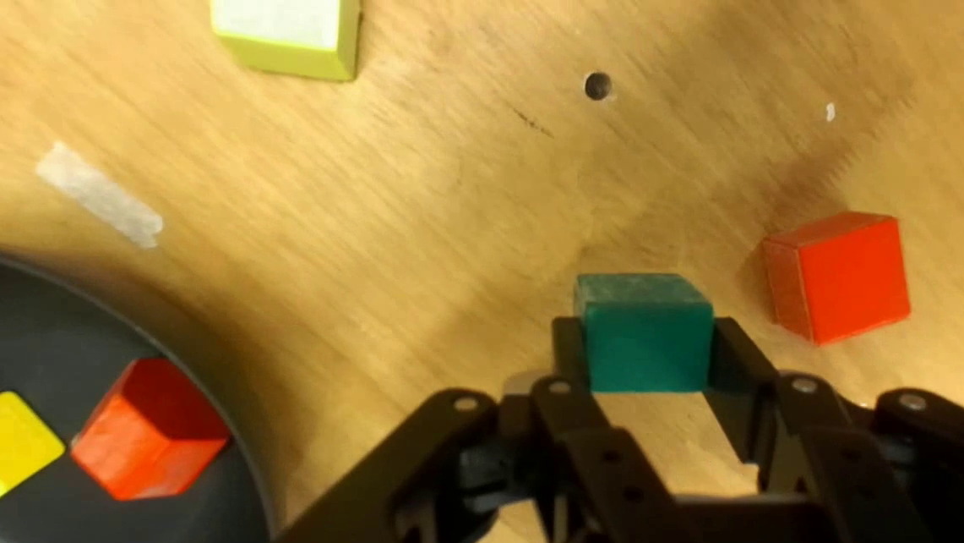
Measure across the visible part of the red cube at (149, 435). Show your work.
Actual size ≈ 3.9 cm
Edges: (104, 396), (197, 477)
Size in pixels = √((197 − 104)² + (477 − 396)²) = 123 px
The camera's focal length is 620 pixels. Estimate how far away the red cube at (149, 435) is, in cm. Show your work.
Depth = focal length × actual size / size in pixels = 620 × 3.9 / 123 = 19.7 cm
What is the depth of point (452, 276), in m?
0.224
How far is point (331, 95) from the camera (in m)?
0.206
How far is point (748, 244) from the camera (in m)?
0.235
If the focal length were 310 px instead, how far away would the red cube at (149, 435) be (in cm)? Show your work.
Depth = focal length × actual size / size in pixels = 310 × 3.9 / 123 = 9.8 cm
